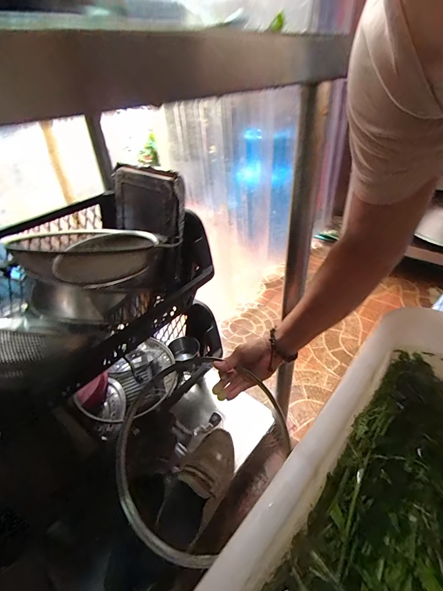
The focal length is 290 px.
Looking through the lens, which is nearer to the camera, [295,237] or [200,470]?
[295,237]

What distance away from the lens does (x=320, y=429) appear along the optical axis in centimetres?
24.6

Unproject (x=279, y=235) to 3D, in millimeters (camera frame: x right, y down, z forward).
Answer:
(243, -252, 1219)

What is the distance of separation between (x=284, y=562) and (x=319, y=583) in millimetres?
26

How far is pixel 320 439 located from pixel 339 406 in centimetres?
3.7

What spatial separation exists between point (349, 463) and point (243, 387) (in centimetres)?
24.2

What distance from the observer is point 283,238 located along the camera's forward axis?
1.237 m

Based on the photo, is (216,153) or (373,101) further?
(216,153)

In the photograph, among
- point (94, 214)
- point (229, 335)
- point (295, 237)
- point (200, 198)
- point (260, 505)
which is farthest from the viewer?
point (229, 335)

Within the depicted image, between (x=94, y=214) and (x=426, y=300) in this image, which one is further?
(x=426, y=300)

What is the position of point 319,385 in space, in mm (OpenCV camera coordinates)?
(301, 275, 901)

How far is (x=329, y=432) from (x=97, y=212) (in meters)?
0.671

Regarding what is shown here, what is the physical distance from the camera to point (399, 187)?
265 millimetres

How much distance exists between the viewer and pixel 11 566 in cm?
48.8

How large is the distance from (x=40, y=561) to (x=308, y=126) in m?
0.803

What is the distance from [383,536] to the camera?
23.4cm

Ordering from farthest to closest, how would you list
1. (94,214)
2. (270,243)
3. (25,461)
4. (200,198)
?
(270,243) > (200,198) > (94,214) > (25,461)

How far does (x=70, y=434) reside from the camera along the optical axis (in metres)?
0.577

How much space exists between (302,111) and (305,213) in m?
0.126

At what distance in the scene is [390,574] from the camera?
8.47 inches

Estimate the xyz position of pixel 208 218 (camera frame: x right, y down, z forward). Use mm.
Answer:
(-37, -228, 862)

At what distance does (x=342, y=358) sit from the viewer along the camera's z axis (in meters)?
0.975

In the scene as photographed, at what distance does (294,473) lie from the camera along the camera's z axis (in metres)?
0.221
